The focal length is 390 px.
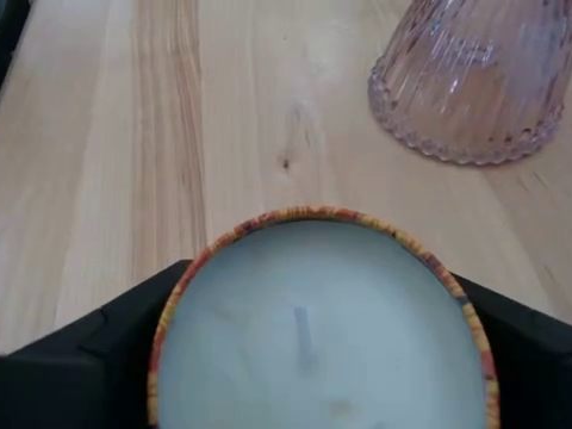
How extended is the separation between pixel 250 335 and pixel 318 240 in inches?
0.86

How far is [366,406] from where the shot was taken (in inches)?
2.77

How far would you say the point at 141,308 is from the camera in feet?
0.24

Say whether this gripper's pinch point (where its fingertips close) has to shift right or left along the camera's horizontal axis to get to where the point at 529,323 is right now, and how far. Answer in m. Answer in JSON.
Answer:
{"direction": "right", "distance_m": 0.038}

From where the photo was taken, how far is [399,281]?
2.91 inches

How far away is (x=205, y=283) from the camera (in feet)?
0.24

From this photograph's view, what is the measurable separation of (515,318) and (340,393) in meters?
0.04

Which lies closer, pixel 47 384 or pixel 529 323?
pixel 47 384

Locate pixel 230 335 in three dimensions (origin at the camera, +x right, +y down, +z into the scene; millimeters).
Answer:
(-10, 22, 71)

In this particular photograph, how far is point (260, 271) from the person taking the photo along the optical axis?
2.89 inches

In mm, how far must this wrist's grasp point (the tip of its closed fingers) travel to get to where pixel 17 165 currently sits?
106

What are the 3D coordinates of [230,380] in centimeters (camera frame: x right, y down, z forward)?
(-1.0, 3.0, 6.9)

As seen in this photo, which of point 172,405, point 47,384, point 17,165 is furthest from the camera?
point 17,165

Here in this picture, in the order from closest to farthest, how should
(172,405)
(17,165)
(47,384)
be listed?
1. (47,384)
2. (172,405)
3. (17,165)

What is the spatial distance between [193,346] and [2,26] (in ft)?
0.62

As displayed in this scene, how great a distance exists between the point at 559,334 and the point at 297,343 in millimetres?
45

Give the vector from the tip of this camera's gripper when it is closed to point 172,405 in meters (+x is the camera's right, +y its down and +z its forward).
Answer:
(-0.026, 0.015, -0.044)

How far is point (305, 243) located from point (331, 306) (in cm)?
1.3

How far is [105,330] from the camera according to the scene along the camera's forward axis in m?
0.06

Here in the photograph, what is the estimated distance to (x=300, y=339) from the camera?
0.07 meters

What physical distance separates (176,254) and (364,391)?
0.208 feet

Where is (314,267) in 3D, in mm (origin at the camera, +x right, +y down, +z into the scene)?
(5, 10, 75)

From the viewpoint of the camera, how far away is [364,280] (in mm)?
75

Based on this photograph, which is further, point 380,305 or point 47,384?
point 380,305

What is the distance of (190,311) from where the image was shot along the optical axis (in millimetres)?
71
